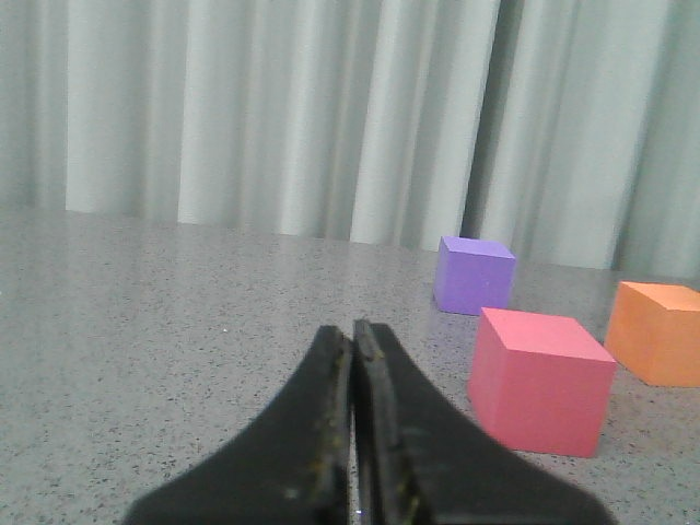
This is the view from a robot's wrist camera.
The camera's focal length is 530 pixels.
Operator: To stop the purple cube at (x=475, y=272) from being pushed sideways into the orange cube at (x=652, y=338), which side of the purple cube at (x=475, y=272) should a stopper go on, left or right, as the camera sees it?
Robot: right
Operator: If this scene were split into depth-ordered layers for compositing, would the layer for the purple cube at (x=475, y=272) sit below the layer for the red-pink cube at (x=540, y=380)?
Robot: yes
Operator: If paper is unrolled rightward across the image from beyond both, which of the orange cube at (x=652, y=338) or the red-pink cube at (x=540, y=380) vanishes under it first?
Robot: the red-pink cube
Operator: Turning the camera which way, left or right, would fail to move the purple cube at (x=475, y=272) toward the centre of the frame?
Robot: left
